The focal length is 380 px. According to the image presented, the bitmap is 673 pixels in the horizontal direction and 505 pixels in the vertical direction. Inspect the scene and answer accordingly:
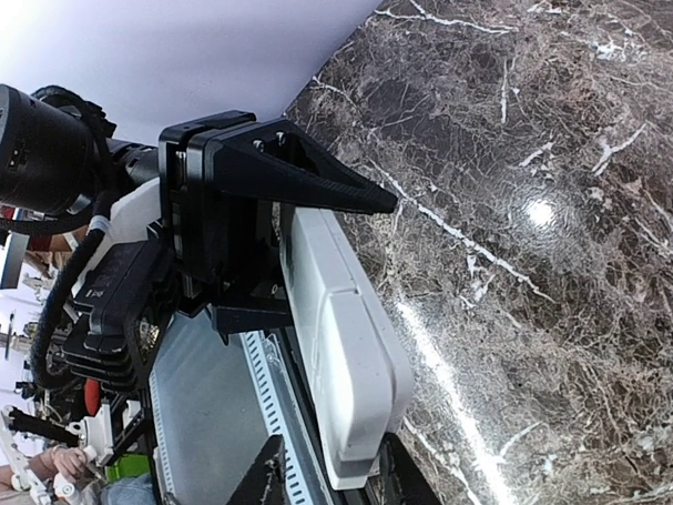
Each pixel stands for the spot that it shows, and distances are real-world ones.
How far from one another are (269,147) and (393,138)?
316 millimetres

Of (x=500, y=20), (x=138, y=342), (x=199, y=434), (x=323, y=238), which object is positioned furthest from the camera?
(x=199, y=434)

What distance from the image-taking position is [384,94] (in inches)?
18.86

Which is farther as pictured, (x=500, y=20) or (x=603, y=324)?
(x=500, y=20)

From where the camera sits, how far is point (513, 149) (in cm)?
33.1

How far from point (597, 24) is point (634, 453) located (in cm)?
39.9

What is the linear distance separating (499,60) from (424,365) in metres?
0.34

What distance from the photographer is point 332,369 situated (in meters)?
0.10

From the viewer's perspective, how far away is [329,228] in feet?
0.46

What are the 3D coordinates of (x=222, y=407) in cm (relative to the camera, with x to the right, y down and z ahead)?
(-17.6, 24.0, 53.6)

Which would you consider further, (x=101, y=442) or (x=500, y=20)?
(x=101, y=442)

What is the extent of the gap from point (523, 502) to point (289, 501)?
280 mm

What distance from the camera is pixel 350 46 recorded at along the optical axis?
0.57 meters

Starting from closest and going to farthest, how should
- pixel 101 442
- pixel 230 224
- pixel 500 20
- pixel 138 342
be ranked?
pixel 138 342 < pixel 230 224 < pixel 500 20 < pixel 101 442

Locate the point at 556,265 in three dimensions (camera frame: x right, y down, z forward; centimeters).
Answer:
(18.2, 1.1, 27.9)

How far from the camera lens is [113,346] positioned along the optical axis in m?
0.09

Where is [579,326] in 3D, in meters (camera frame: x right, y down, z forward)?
(0.190, 0.057, 0.252)

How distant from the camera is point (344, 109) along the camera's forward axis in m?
0.53

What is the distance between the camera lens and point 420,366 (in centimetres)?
34.0

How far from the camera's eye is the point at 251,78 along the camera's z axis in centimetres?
61.2

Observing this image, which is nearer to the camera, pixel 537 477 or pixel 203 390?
pixel 537 477

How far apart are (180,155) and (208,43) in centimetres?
51.5

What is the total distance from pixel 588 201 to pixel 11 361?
3688 millimetres
